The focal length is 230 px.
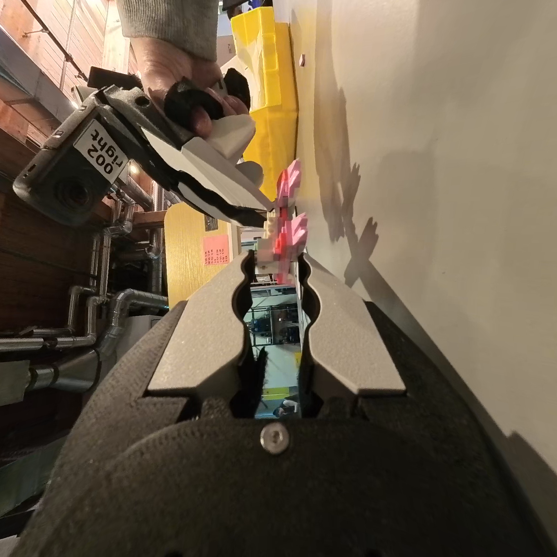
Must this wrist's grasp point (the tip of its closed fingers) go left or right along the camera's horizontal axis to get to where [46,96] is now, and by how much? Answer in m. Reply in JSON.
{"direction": "left", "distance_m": 1.981}

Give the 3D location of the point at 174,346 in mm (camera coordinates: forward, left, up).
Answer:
(75, 33, -22)

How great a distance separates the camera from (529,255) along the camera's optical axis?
0.047 meters

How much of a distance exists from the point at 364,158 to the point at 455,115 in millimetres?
66

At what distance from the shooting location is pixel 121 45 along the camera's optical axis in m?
3.948

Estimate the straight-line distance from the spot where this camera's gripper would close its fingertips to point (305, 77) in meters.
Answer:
0.269

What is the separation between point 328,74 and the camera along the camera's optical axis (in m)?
0.183

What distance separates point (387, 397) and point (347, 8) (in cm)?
20.0

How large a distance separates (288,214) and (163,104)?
120 millimetres

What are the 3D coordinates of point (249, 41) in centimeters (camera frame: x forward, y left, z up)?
(44.0, 5.4, 44.5)

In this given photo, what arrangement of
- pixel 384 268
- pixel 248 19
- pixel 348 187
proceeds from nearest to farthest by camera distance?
pixel 384 268 < pixel 348 187 < pixel 248 19

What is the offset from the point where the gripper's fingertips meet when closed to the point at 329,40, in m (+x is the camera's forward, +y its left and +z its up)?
(0.022, -0.038, 0.162)

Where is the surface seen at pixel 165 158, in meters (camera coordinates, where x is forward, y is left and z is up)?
(0.171, 0.083, 0.088)

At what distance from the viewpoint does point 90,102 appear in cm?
18.6

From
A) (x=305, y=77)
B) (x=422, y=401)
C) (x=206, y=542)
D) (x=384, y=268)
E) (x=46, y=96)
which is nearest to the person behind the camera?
(x=206, y=542)

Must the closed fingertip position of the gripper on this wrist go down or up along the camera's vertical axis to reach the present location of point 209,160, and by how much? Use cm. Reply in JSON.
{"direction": "up", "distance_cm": 5.7}

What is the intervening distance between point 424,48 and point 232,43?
12.534ft

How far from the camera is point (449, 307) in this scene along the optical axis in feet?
0.228

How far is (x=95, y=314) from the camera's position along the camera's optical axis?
2.609 metres

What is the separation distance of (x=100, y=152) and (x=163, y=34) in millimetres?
103

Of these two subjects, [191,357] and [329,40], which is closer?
[191,357]

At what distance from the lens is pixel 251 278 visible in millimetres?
131

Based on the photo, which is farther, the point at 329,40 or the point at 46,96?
the point at 46,96

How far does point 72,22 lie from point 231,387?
5779 millimetres

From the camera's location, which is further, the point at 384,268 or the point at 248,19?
the point at 248,19

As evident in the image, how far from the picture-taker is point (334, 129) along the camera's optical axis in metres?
0.177

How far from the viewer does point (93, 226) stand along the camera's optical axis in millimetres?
3018
